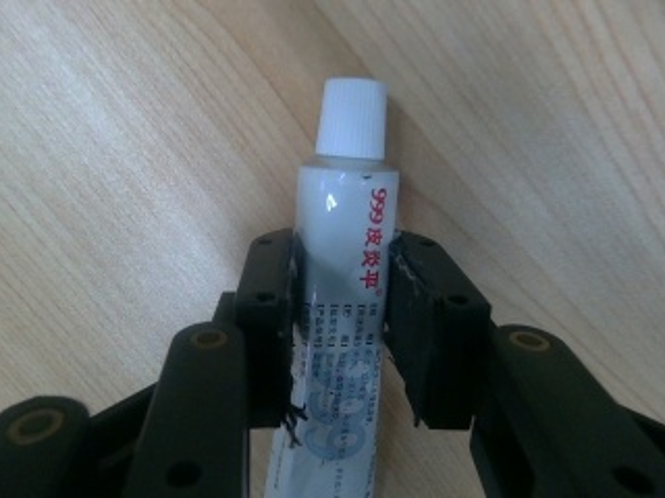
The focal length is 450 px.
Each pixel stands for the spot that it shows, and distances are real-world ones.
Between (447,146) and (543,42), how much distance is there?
0.032 metres

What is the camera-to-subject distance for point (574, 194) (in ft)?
0.383

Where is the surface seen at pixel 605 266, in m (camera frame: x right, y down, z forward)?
(0.069, 0.005, 0.121)

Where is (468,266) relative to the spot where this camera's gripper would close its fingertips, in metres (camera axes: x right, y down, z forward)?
(0.035, -0.002, 0.005)

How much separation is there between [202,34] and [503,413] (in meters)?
0.099

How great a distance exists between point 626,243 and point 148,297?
123mm

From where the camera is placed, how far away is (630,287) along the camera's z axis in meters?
0.122

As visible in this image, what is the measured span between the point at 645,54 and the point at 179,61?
0.110m

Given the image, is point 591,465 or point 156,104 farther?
point 156,104

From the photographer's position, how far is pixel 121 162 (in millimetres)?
106

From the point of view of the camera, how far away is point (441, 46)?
108 millimetres

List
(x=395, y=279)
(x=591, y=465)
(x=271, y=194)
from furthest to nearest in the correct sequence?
(x=271, y=194)
(x=395, y=279)
(x=591, y=465)

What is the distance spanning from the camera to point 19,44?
0.100m

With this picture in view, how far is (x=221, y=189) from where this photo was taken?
0.109 m

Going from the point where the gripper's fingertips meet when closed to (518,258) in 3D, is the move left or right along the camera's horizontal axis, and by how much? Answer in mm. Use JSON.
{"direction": "right", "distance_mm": 47}

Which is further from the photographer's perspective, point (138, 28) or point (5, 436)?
point (138, 28)

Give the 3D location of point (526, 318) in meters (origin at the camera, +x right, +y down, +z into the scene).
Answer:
(0.050, 0.018, 0.122)

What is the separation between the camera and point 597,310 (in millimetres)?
123

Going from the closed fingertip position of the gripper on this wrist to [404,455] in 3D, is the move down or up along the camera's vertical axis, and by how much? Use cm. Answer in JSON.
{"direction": "down", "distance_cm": 5.1}

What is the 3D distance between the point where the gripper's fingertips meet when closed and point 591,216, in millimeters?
67

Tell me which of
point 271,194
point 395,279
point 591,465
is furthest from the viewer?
point 271,194

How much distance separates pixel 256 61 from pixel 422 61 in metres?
0.039

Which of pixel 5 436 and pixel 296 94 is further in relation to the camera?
pixel 296 94

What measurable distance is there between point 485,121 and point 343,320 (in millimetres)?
61

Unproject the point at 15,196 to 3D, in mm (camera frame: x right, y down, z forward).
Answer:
(-79, -13, 105)

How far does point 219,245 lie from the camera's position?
0.112 metres

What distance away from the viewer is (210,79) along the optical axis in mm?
105
